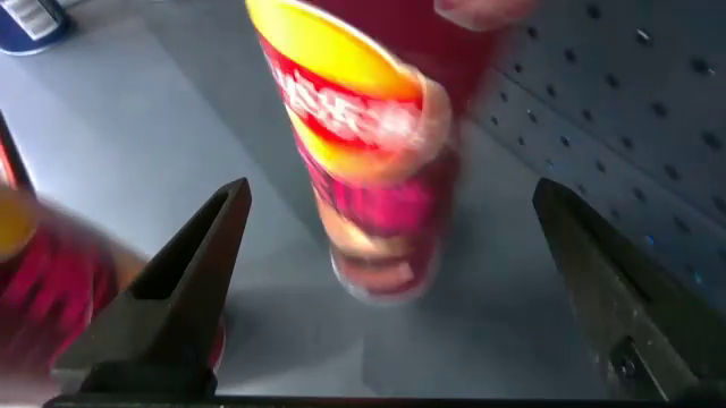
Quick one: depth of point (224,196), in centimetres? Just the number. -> 11.0
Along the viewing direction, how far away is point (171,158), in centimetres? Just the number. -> 27.8
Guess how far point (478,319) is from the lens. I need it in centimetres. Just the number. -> 21.3
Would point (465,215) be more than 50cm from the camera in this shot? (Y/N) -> N
